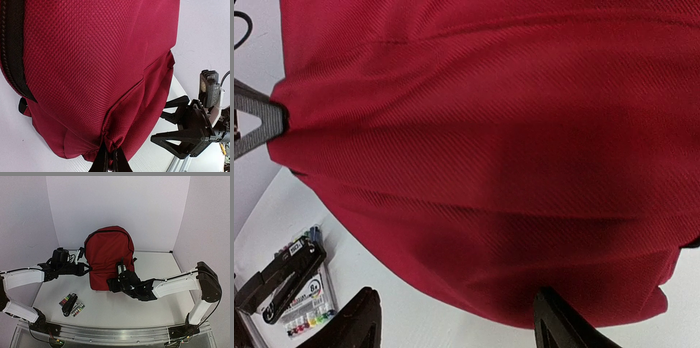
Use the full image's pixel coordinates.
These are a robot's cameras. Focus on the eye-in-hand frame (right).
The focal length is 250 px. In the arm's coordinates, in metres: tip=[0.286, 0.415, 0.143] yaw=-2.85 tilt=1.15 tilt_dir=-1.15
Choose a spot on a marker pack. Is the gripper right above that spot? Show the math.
Marker pack: at (307, 304)
Going straight down, the gripper lands at: (471, 302)
Gap right in the image ≈ -0.249 m
Gap up in the image ≈ 0.007 m
Image right, in the arm's axes = (cos(yaw), sin(yaw)) = (cos(-2.85), sin(-2.85)) = (-0.958, -0.287)
Image up, in the arm's axes = (-sin(yaw), cos(yaw)) = (0.287, -0.958)
Move = gap right * image right + gap up * image up = -0.249 * (-0.958, -0.287) + 0.007 * (0.287, -0.958) = (0.241, 0.065) m
Target = tip + move = (0.286, 0.415) + (0.241, 0.065) = (0.527, 0.480) m
Length of the move = sqrt(0.241^2 + 0.065^2) = 0.250 m
Lined up (within 0.02 m)? 0.250 >= 0.02, so no
